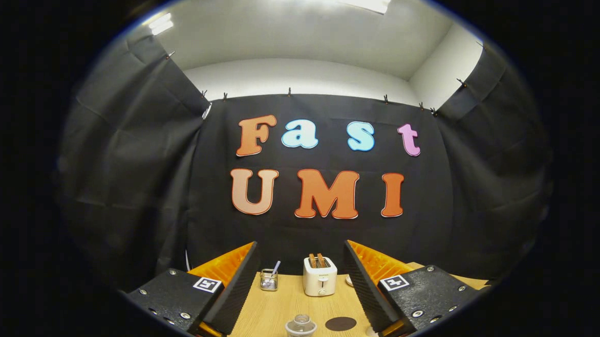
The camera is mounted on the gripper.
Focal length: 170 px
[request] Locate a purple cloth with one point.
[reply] no purple cloth in this image
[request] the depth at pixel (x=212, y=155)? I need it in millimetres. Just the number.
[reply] 976
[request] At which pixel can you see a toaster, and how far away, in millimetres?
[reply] (x=320, y=279), 463 mm
